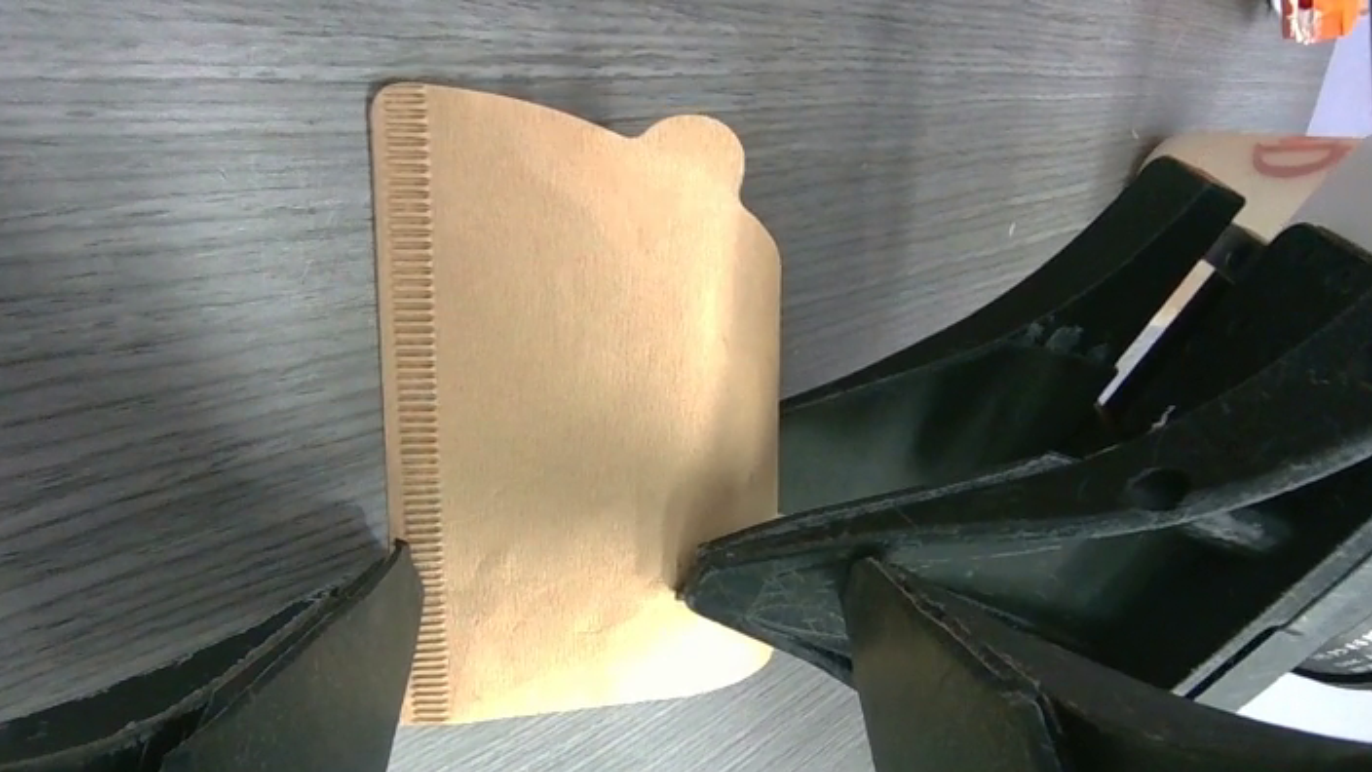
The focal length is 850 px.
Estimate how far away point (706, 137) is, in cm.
16.6
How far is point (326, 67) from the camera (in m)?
0.12
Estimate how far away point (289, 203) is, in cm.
12.0
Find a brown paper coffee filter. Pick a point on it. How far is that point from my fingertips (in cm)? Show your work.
Where the fingertips would meet: pixel (632, 574), depth ≈ 14.9 cm
Brown paper coffee filter: pixel (579, 273), depth ≈ 14.8 cm
Ahead = object depth - fingertip depth = 14.8 - 14.9 = -0.1 cm
Right of the fingertips ≈ -0.9 cm
Down from the fingertips ≈ -5.3 cm
Distance = √(ahead² + right² + down²) = √((-0.1)² + (-0.9)² + (-5.3)²) = 5.4 cm
